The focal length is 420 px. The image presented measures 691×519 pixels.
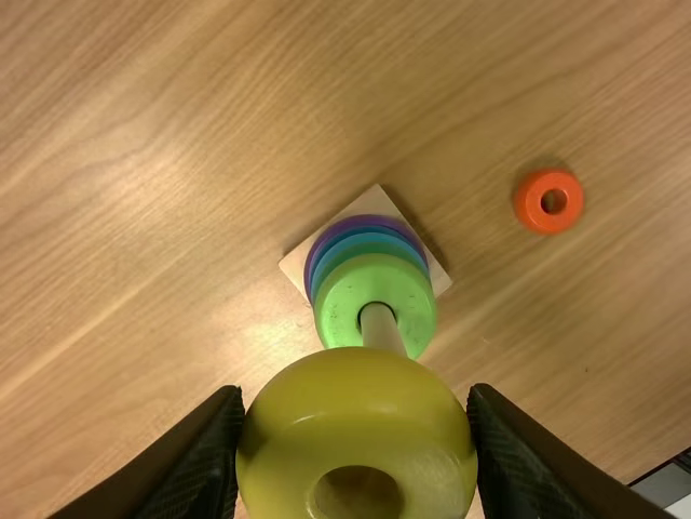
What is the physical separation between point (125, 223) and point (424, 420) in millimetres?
277

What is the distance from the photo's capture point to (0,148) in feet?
0.92

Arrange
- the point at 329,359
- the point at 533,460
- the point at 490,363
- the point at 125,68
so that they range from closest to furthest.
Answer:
the point at 533,460
the point at 329,359
the point at 125,68
the point at 490,363

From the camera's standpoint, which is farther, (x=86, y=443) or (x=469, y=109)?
(x=86, y=443)

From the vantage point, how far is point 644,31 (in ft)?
0.89

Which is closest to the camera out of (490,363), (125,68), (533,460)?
(533,460)

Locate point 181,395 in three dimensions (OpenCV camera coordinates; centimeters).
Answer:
(-12.5, 10.3, 31.3)

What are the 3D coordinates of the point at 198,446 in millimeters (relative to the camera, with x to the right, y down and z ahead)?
(-23, 29, 64)

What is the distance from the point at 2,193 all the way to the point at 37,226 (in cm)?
3.1

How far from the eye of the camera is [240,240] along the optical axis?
0.29 meters

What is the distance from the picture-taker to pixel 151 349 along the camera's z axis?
30.6 centimetres

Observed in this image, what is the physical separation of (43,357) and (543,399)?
1.221ft

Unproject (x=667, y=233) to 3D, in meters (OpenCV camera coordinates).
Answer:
(0.225, -0.017, 0.295)

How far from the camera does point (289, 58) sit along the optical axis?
0.894 feet

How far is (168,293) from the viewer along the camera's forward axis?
29.9 cm

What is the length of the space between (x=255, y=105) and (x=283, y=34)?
0.05 metres

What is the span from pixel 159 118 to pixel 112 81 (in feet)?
0.12

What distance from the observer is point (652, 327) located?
30.6cm

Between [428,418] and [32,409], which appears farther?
[32,409]

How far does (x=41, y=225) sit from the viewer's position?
28.9 centimetres

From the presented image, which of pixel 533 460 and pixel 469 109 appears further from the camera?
pixel 469 109

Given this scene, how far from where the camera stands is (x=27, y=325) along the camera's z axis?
0.992 feet

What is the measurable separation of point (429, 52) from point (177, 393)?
0.30 metres
